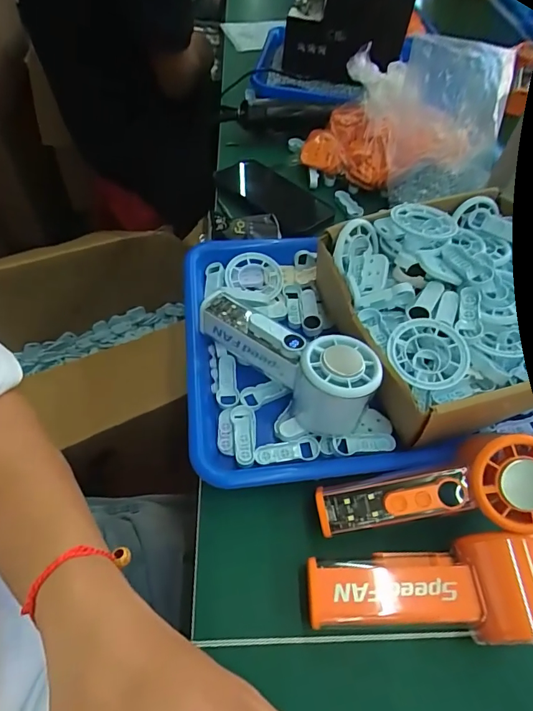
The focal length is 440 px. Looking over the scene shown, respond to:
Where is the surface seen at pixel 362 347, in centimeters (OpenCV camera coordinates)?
(6.9, -0.6, 31.6)

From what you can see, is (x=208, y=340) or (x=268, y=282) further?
(x=268, y=282)

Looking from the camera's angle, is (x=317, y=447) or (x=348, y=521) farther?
(x=317, y=447)

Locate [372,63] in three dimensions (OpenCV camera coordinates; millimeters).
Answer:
(115, -316, 471)

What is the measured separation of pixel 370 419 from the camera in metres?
0.35

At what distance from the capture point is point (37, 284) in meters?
0.75

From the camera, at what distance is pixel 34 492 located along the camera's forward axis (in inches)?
10.15

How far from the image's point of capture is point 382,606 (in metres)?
0.26

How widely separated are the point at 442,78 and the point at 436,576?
0.43 meters

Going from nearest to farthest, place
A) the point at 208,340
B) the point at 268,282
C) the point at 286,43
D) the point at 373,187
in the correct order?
the point at 208,340 < the point at 268,282 < the point at 373,187 < the point at 286,43

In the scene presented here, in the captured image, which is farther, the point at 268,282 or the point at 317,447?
the point at 268,282

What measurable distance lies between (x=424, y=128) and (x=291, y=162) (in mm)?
157

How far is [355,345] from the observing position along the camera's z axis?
1.040 ft

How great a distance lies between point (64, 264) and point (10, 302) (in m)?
0.12

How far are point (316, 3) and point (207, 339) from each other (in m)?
0.52

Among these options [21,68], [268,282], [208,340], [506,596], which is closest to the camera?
[506,596]

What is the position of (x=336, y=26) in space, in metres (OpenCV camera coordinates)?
(0.098, -0.461, 0.610)

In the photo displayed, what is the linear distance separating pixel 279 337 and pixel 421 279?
0.416ft

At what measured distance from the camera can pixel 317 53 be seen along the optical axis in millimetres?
632

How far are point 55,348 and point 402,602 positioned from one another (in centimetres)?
78.2

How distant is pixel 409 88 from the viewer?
440 mm

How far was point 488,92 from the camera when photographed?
425mm

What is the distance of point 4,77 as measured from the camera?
1042mm
